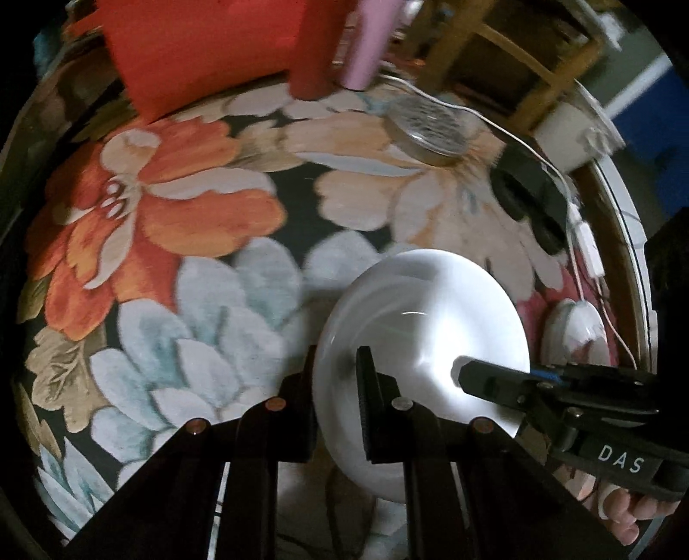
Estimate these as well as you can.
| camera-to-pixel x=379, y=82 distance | 14.9 inches |
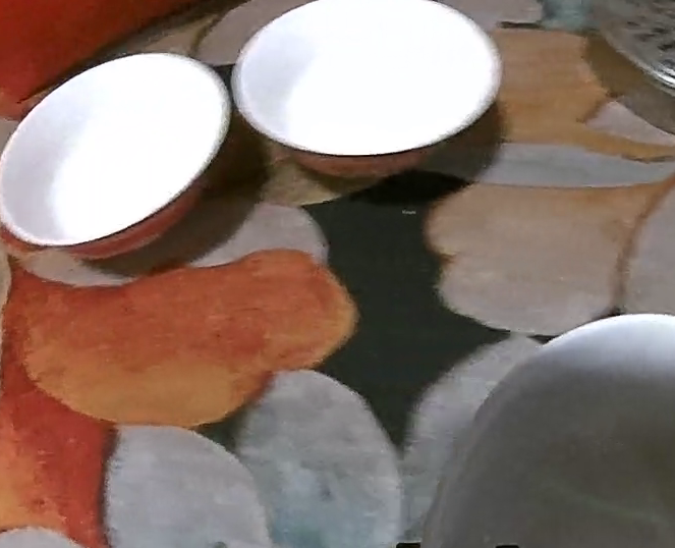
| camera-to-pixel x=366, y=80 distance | 12.0 inches |
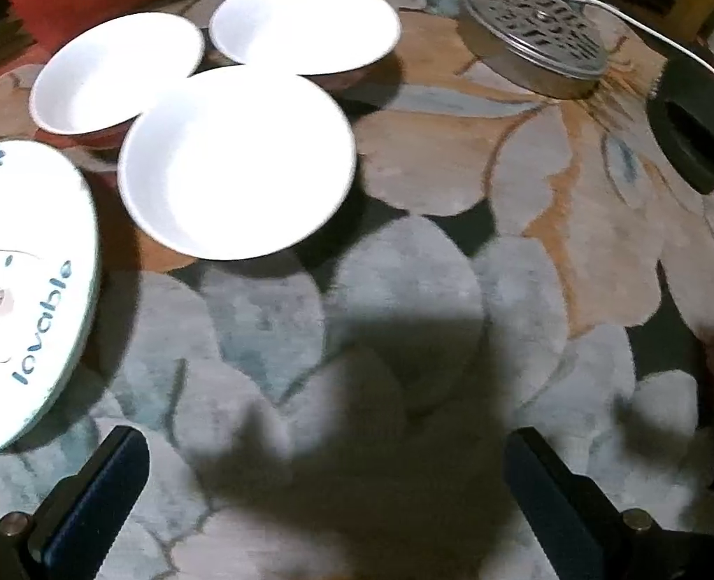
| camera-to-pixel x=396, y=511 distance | 7.2 inches |
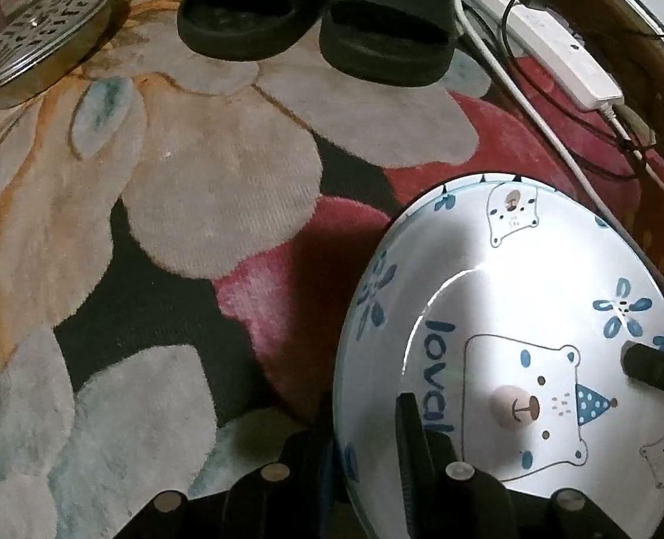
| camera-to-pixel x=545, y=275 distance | 6.1 inches |
